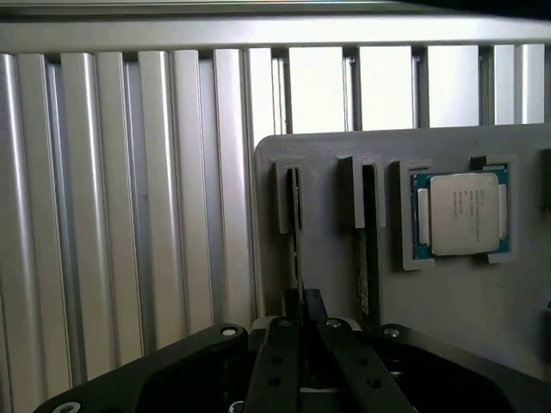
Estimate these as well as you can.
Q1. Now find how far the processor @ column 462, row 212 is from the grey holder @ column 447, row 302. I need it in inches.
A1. About 2.1 in

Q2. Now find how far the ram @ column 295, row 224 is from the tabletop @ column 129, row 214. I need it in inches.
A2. About 3.6 in

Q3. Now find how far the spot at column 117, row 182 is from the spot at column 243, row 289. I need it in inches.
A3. About 3.5 in

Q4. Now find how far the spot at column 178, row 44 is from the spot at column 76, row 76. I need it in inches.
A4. About 2.3 in

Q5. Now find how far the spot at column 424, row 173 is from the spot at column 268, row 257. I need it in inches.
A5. About 3.7 in

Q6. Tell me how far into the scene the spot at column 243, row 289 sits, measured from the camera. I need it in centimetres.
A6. About 18.9 cm

